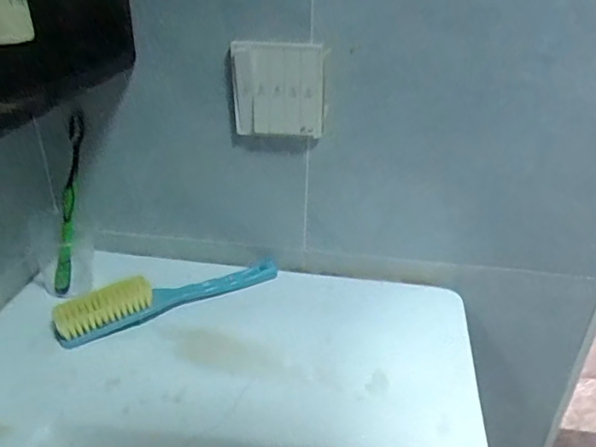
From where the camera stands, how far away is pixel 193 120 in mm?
624

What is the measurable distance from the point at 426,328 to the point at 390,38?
0.285m

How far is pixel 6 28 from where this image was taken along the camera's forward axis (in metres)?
0.433

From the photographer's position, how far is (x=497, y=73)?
19.91 inches

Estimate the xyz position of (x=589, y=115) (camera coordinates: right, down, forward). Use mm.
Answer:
(283, -104, 522)

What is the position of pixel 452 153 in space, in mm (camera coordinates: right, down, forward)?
(157, -71, 553)

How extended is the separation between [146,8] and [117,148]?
6.79 inches

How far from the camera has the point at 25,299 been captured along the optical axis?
1.903ft

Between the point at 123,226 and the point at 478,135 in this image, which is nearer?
the point at 478,135

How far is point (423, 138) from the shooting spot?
0.547 m

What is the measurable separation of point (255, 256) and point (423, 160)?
0.721 feet

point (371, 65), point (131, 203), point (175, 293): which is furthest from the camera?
point (131, 203)

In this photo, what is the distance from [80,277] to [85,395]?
0.588 ft

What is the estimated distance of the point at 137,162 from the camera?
0.640m

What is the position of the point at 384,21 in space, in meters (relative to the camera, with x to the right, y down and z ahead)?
(0.079, -0.182, 0.504)

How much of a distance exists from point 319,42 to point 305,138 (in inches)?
3.65

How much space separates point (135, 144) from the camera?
624mm

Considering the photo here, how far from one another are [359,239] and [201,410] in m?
0.250

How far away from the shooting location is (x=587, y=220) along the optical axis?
0.565 m

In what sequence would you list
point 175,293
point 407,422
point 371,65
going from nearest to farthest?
point 407,422 < point 371,65 < point 175,293

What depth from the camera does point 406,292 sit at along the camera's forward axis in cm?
60.4

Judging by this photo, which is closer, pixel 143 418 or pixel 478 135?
pixel 143 418
